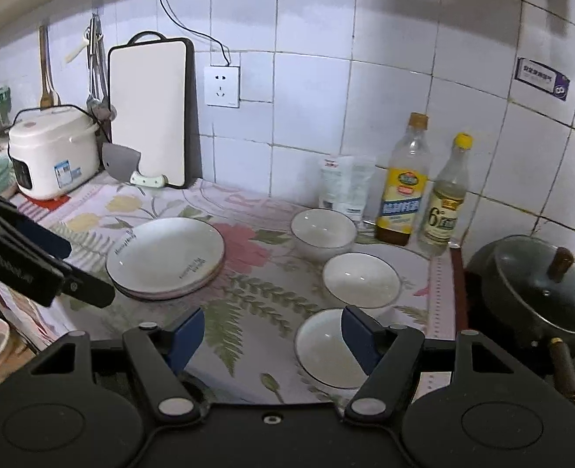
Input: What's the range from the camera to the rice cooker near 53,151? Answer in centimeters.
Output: 65.3 cm
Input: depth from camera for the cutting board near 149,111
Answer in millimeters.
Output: 716 mm
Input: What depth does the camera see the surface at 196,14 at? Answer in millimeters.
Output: 577 mm
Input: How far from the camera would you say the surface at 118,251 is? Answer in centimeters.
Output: 51.3 cm
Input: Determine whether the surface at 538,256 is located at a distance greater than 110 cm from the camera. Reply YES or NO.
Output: NO
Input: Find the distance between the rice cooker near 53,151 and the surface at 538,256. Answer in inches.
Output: 42.9 in
